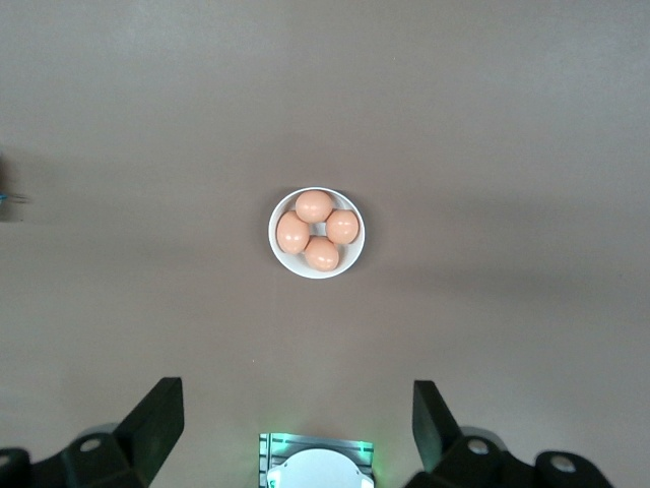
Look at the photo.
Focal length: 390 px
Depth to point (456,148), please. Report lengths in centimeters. 48 centimeters.
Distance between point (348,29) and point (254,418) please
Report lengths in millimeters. 594 millimeters.
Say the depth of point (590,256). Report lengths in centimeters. 52 centimeters.
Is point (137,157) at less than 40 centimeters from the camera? No.
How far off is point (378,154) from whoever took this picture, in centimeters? 49 centimeters.
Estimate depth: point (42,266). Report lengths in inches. 23 inches.
